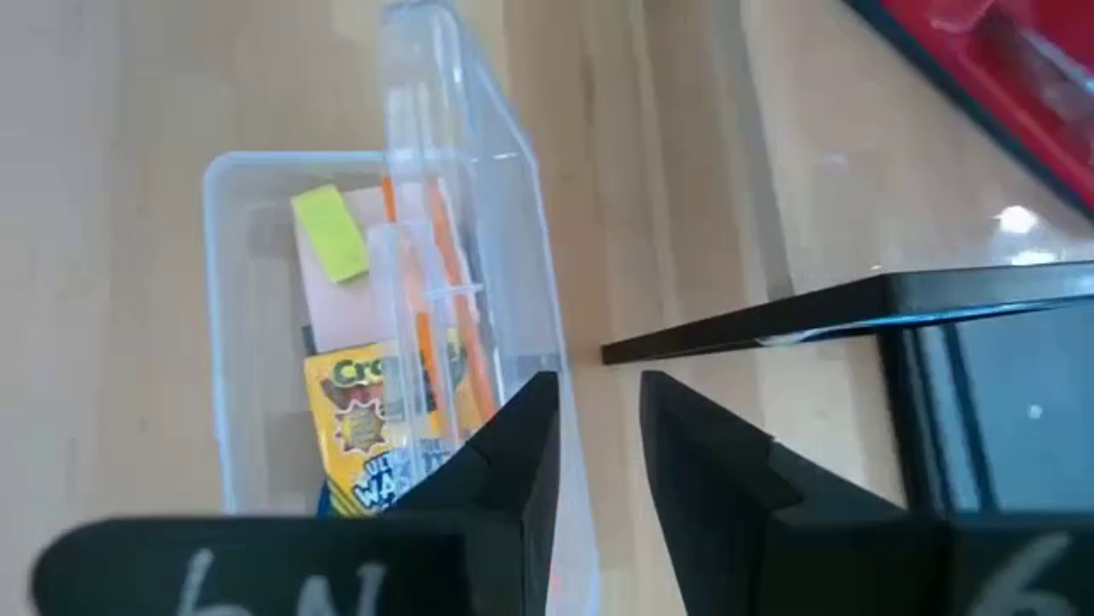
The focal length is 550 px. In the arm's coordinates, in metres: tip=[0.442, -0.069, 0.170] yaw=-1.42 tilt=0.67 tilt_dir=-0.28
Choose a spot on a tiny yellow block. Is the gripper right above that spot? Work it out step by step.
Tiny yellow block: pixel (320, 207)
Going straight down, the gripper lands at: (450, 424)
Offset right in the image ≈ -0.068 m
Offset up in the image ≈ 0.098 m
Image right, in the arm's axes = (cos(yaw), sin(yaw)) = (cos(-1.42), sin(-1.42)) = (0.150, -0.989)
Image up, in the arm's axes = (-sin(yaw), cos(yaw)) = (0.989, 0.150)
Move = offset right × image right + offset up × image up = -0.068 × (0.150, -0.989) + 0.098 × (0.989, 0.150) = (0.087, 0.082) m
Target = tip + move = (0.442, -0.069) + (0.087, 0.082) = (0.529, 0.013) m
Distance to move = √(0.087² + 0.082²) = 0.120 m
Lined up (within 0.02 m)? 0.120 ≥ 0.02, so no
